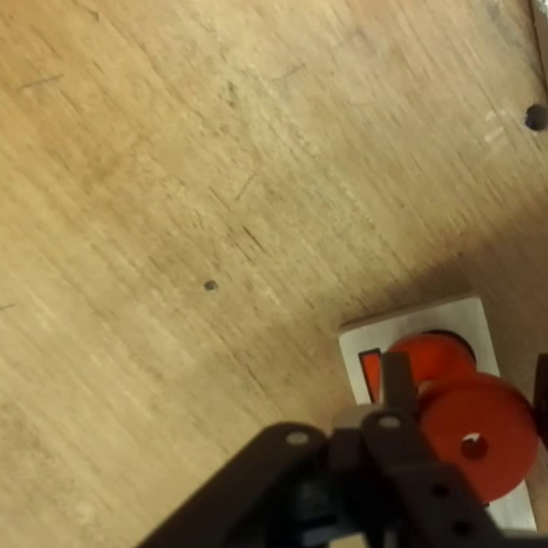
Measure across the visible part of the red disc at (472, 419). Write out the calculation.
Physical size ≈ 3.3 cm
Endpoints: (434, 382), (527, 472)
Apparent size = √((527 − 434)² + (472 − 382)²) = 129 px
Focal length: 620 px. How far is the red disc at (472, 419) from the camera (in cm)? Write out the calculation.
Depth = focal length × physical size ÷ apparent size = 620 × 3.3 ÷ 129 = 15.9 cm
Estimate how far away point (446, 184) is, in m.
0.23
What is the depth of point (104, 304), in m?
0.23
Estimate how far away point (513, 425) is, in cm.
15.9
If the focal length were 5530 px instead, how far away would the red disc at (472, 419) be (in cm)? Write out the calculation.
Depth = focal length × physical size ÷ apparent size = 5530 × 3.3 ÷ 129 = 141.5 cm
